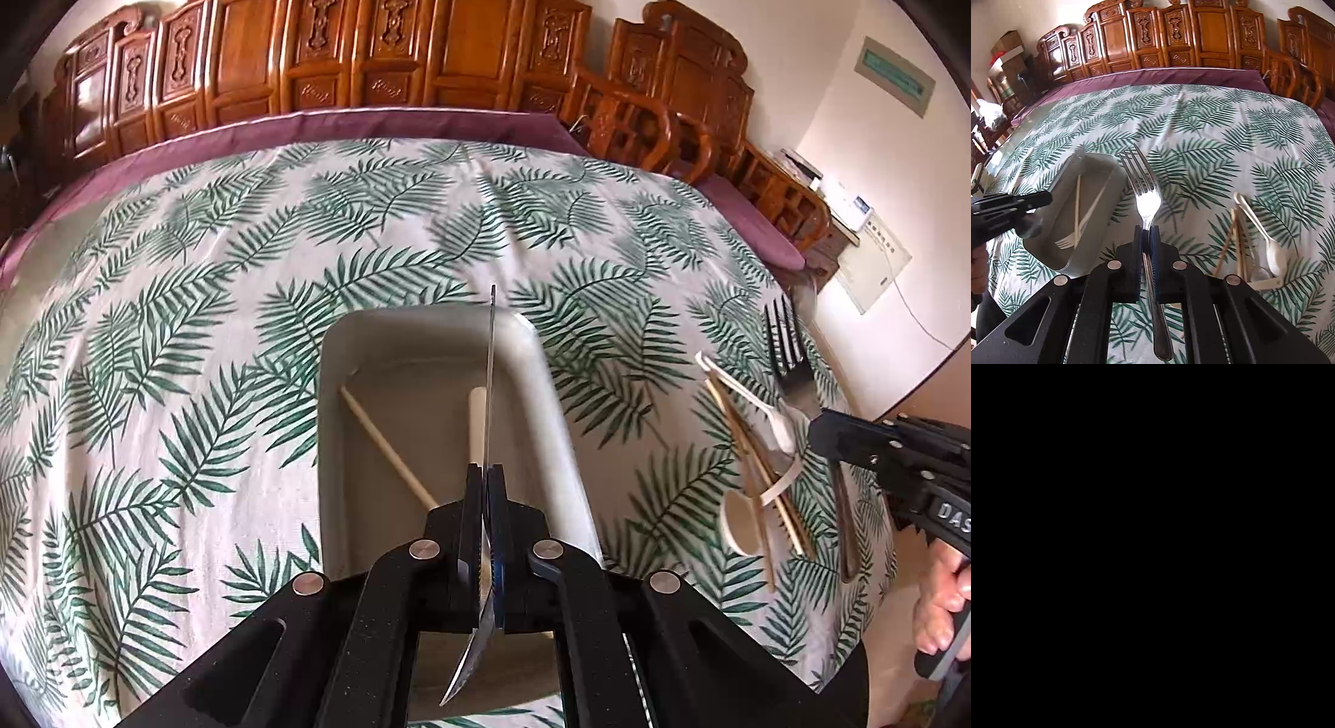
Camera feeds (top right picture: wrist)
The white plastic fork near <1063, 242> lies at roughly 24.2 centimeters from the camera.
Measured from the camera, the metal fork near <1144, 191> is 14.6 centimeters away.
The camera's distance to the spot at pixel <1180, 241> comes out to 23.4 centimeters.
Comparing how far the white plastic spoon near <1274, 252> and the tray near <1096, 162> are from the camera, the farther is the tray.
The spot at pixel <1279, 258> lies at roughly 17.2 centimeters from the camera.
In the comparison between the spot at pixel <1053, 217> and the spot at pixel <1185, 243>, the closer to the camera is the spot at pixel <1185, 243>.
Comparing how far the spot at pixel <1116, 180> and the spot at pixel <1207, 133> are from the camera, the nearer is the spot at pixel <1116, 180>.
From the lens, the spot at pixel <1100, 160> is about 31.2 centimeters away.
